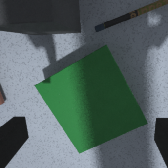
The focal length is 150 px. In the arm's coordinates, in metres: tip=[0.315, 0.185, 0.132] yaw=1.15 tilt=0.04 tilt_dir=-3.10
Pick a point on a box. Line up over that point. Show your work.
Box: at (92, 100)
Where the gripper would land: (96, 99)
Error right in the image ~ -0.005 m
Error up in the image ~ -0.002 m
Image right, in the arm's axes = (cos(yaw), sin(yaw)) = (cos(1.15), sin(1.15)) = (0.408, 0.913)
Image up, in the arm's axes = (-sin(yaw), cos(yaw)) = (-0.913, 0.408)
Move = error right * image right + error up * image up = -0.005 * (0.408, 0.913) + (-0.002) * (-0.913, 0.408) = (0.000, -0.005) m
Target = tip + move = (0.315, 0.185) + (0.000, -0.005) = (0.315, 0.180) m
Length of the move = sqrt(0.000**2 + (-0.005)**2) = 0.005 m
Lined up before moving (within 0.02 m)? 0.005 < 0.02, so yes
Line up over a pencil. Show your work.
Pencil: at (140, 11)
Where the gripper would land: (96, 99)
Error right in the image ~ 0.052 m
Error up in the image ~ 0.100 m
Image right, in the arm's axes = (cos(yaw), sin(yaw)) = (cos(1.15), sin(1.15)) = (0.408, 0.913)
Image up, in the arm's axes = (-sin(yaw), cos(yaw)) = (-0.913, 0.408)
Move = error right * image right + error up * image up = 0.052 * (0.408, 0.913) + 0.100 * (-0.913, 0.408) = (-0.070, 0.088) m
Target = tip + move = (0.315, 0.185) + (-0.070, 0.088) = (0.245, 0.273) m
Length of the move = sqrt((-0.070)**2 + 0.088**2) = 0.112 m
Lined up before moving (within 0.02 m)? 0.112 >= 0.02, so no
